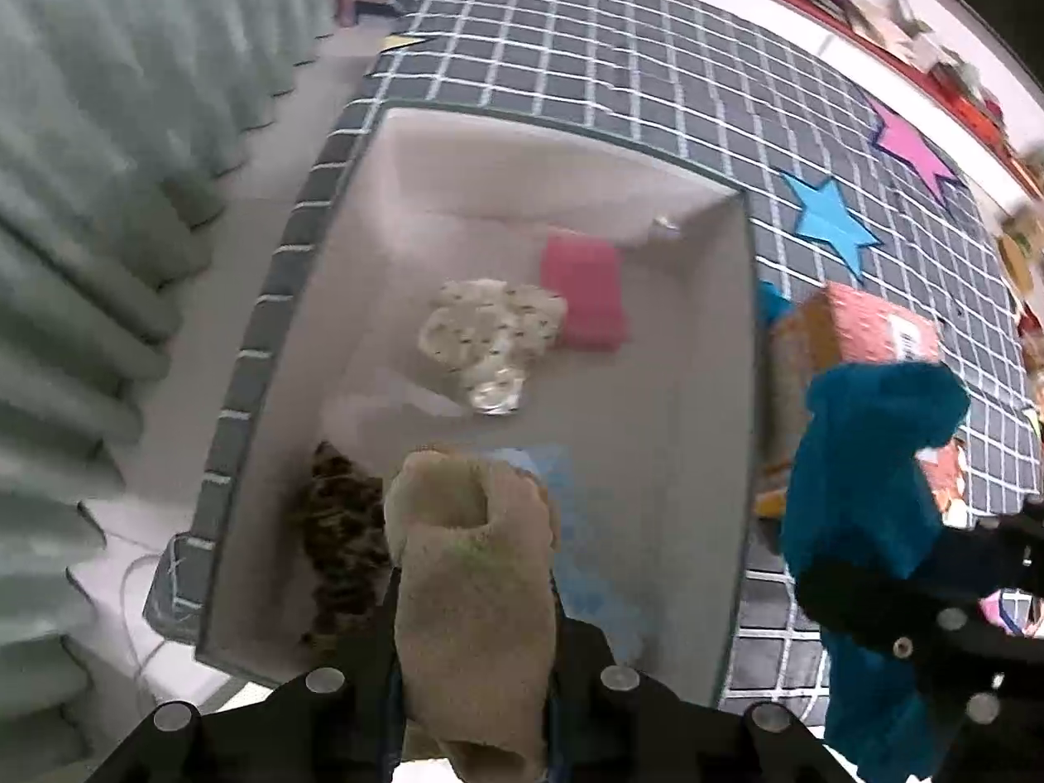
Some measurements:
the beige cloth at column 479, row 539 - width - 29mm
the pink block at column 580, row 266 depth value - 295mm
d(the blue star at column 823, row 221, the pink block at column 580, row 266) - 274mm
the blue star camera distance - 342mm
